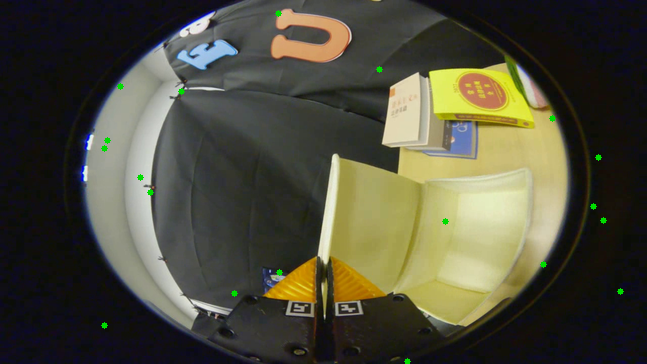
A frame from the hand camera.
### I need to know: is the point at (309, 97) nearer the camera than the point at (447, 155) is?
No.

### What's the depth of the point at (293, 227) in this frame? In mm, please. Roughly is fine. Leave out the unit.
881

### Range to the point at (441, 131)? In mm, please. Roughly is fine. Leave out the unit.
316

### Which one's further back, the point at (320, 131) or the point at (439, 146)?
point at (320, 131)

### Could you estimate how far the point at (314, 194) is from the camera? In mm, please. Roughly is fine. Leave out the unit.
858

